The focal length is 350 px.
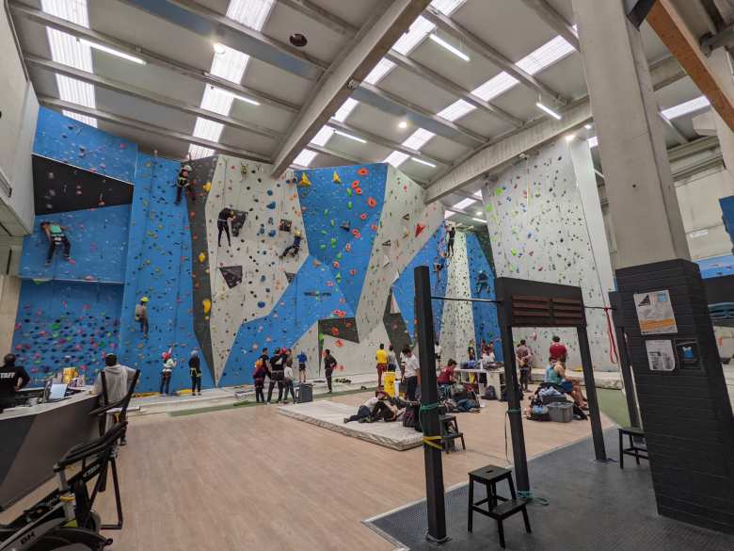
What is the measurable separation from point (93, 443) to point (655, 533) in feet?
12.8

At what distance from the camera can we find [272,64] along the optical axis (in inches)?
338

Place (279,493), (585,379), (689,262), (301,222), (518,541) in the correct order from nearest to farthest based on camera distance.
(518,541)
(689,262)
(279,493)
(585,379)
(301,222)

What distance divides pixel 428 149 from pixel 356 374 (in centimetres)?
882

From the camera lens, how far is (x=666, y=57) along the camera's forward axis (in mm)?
8945

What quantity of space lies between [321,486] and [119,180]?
10.3 m

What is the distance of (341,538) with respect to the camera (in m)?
2.77

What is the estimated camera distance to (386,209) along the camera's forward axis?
14180mm

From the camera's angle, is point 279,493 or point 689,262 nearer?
point 689,262

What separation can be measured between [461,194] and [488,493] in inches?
609

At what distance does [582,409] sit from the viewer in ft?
21.9

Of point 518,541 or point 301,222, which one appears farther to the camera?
point 301,222

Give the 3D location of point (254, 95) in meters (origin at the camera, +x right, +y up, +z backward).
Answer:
(-3.03, 4.84, -9.51)

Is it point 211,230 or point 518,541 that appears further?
point 211,230

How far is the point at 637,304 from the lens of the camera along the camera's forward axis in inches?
124

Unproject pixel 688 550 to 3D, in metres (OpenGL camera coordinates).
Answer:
(2.17, -1.85, -2.38)

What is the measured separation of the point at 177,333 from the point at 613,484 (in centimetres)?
1016

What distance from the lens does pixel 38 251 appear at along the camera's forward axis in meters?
8.85

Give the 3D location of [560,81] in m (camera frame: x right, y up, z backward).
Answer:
(5.46, 5.47, -9.97)

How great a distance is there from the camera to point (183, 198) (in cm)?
1073

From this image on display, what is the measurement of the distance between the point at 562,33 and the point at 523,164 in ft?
17.6

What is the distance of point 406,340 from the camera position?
1438 cm

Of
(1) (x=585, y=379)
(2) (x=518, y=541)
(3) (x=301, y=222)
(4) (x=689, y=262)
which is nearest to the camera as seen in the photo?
(2) (x=518, y=541)
